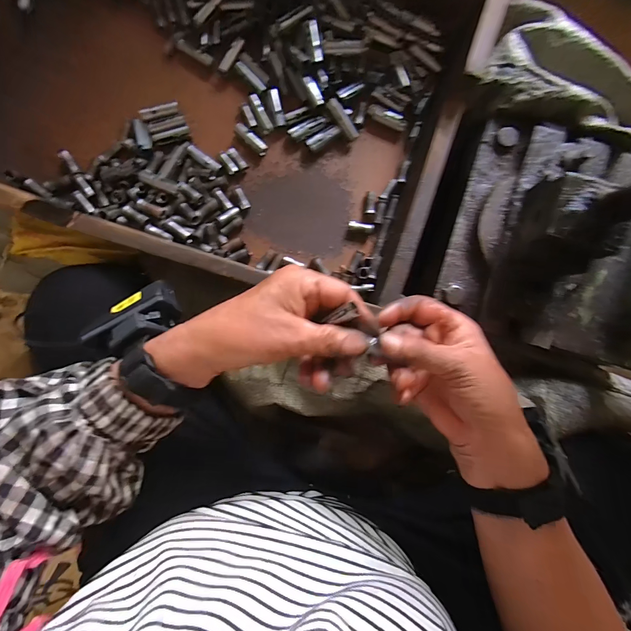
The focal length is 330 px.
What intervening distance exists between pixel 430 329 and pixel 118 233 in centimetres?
28.2

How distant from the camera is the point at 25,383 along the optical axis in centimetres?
25.5

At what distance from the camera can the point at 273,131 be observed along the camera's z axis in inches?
13.74

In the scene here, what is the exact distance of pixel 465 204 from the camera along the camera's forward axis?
341mm

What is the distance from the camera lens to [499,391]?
9.19 inches

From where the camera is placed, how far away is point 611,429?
1.121 ft

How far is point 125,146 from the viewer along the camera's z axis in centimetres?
33.3

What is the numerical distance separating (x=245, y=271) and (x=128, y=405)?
0.143m

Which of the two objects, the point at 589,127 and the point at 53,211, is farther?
the point at 589,127

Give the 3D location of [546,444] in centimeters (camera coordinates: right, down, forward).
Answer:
(18.3, 10.2, 26.4)

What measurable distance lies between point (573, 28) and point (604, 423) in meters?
0.390

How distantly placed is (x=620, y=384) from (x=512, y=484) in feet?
0.785

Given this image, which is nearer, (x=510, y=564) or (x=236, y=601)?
(x=236, y=601)

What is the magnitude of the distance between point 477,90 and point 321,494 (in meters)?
0.452

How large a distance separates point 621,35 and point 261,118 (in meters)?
0.508

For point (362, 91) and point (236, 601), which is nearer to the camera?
point (236, 601)

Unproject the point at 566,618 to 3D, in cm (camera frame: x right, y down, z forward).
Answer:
(17.5, 21.2, 23.3)

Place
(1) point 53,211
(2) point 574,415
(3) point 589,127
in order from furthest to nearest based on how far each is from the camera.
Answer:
1. (2) point 574,415
2. (3) point 589,127
3. (1) point 53,211

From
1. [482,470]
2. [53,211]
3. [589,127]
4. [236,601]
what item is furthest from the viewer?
[589,127]

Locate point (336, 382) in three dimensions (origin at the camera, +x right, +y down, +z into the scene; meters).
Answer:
(0.024, 0.074, 0.370)

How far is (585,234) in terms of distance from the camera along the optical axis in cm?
25.9

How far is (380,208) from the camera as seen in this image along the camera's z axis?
1.177 ft

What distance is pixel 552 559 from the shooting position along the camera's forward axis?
229mm
